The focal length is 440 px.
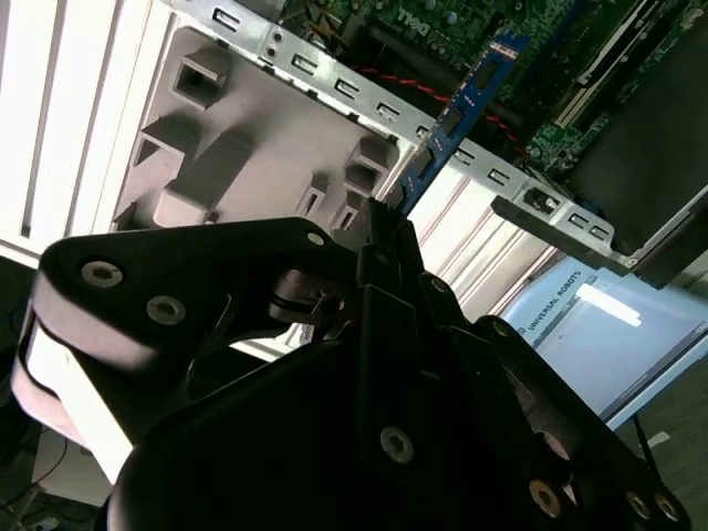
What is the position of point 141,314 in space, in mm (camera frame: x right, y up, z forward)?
(-34, -8, 70)

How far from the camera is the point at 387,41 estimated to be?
0.20 m

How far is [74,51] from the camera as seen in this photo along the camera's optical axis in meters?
0.35

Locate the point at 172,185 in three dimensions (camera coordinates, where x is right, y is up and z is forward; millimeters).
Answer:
(-110, 47, 265)

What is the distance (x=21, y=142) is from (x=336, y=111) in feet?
0.95

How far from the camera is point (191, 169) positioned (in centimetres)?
29.7

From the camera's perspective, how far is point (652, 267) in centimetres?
25.1

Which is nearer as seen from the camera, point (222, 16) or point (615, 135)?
point (222, 16)

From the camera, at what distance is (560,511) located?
66mm

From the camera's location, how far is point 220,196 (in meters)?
0.31

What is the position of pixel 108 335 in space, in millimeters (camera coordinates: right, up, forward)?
(-38, -11, 67)

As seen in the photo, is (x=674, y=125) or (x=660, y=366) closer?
(x=674, y=125)

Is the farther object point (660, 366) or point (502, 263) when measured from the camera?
point (660, 366)

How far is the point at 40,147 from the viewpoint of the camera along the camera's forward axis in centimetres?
39.6

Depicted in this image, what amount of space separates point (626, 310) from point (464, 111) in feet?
1.32

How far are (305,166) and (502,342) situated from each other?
1.023 feet

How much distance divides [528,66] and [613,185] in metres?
0.11

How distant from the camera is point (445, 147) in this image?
0.14 metres

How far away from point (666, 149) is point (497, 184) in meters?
0.14

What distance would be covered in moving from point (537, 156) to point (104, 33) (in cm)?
36.8

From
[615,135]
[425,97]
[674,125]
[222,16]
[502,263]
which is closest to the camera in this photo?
[222,16]

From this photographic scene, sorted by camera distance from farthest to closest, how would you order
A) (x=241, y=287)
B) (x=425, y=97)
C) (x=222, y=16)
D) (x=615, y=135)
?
(x=615, y=135)
(x=425, y=97)
(x=222, y=16)
(x=241, y=287)

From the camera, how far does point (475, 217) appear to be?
0.42 m
